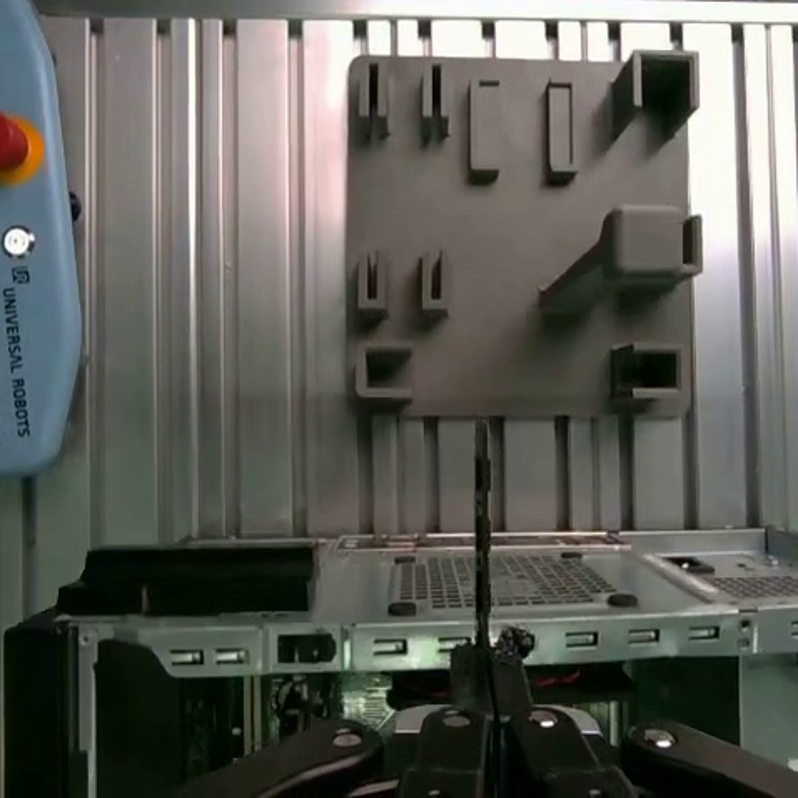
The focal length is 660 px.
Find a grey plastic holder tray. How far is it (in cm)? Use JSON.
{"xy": [525, 239], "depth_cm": 39.8}
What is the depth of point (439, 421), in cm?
39.9
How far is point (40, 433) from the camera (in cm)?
34.7
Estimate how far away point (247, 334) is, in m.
0.40
